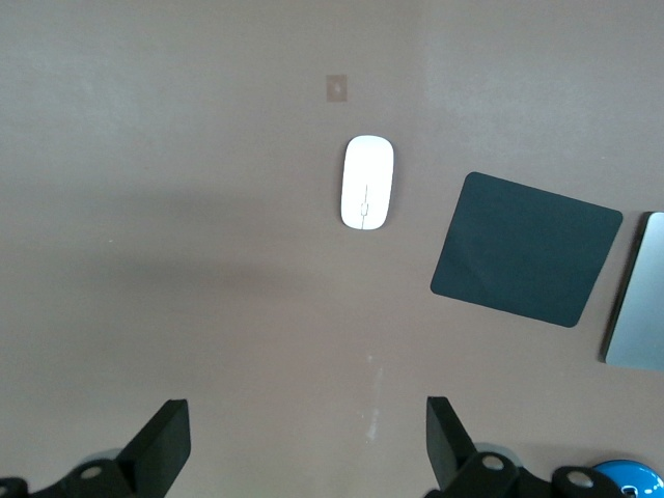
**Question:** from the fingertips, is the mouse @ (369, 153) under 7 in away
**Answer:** No.

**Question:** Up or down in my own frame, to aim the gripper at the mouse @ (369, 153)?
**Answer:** Up.

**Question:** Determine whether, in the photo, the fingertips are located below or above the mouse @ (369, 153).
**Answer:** Below.

